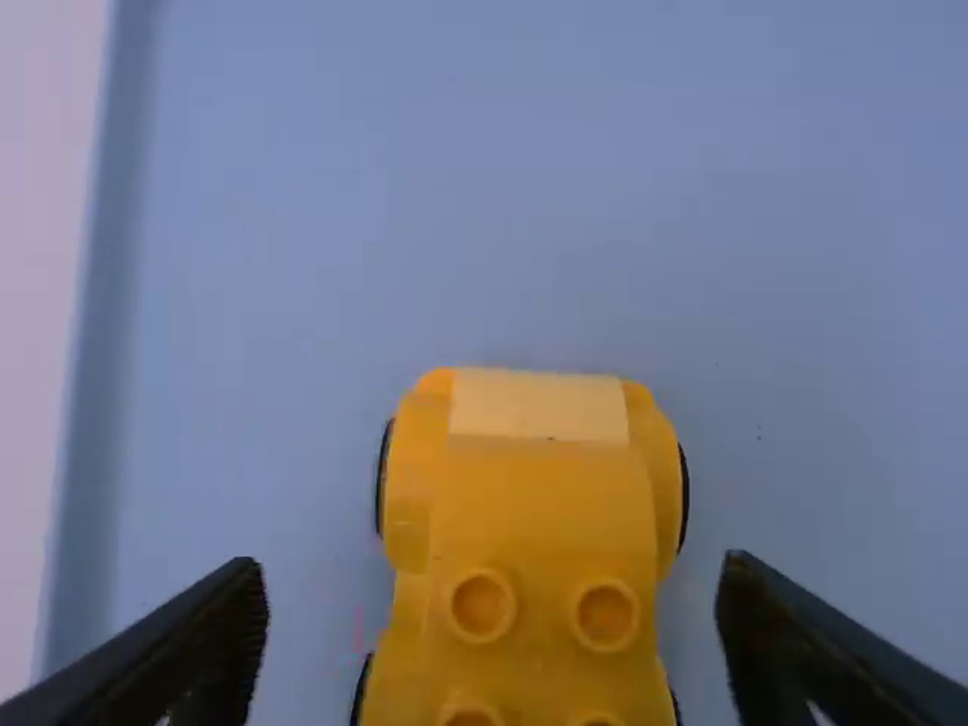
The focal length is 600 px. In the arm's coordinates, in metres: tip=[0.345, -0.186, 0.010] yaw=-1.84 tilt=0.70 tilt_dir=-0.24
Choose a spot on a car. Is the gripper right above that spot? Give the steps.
Car: at (530, 501)
Going straight down, the gripper lands at: (490, 587)
Offset right in the image ≈ 0.006 m
Offset up in the image ≈ 0.013 m
Image right, in the arm's axes = (cos(yaw), sin(yaw)) = (cos(-1.84), sin(-1.84)) = (-0.266, -0.964)
Image up, in the arm's axes = (-sin(yaw), cos(yaw)) = (0.964, -0.266)
Move = offset right × image right + offset up × image up = 0.006 × (-0.266, -0.964) + 0.013 × (0.964, -0.266) = (0.011, -0.009) m
Target = tip + move = (0.345, -0.186) + (0.011, -0.009) = (0.356, -0.195) m
Distance to move = √(0.011² + (-0.009)²) = 0.014 m
Lined up (within 0.02 m)? 0.014 < 0.02, so yes
